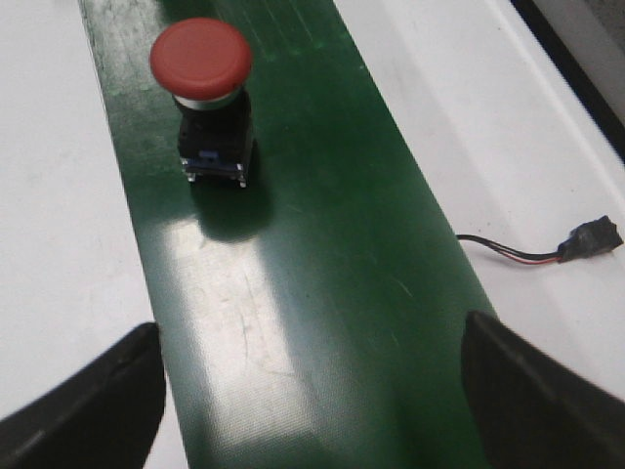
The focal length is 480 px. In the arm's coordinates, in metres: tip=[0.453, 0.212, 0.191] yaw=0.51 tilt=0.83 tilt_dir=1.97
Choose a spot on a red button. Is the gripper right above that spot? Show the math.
Red button: at (200, 58)
Spot straight below the gripper: (294, 402)
Error right in the image ~ -0.041 m
Error up in the image ~ 0.113 m
Image right, in the arm's axes = (cos(yaw), sin(yaw)) = (cos(0.51), sin(0.51)) = (0.873, 0.488)
Image up, in the arm's axes = (-sin(yaw), cos(yaw)) = (-0.488, 0.873)
Move = error right * image right + error up * image up = -0.041 * (0.873, 0.488) + 0.113 * (-0.488, 0.873) = (-0.091, 0.079) m
Goal = tip + move = (0.453, 0.212) + (-0.091, 0.079) = (0.362, 0.291) m
Length of the move = sqrt((-0.091)**2 + 0.079**2) = 0.121 m
Lined up (within 0.02 m)? 0.121 >= 0.02, so no
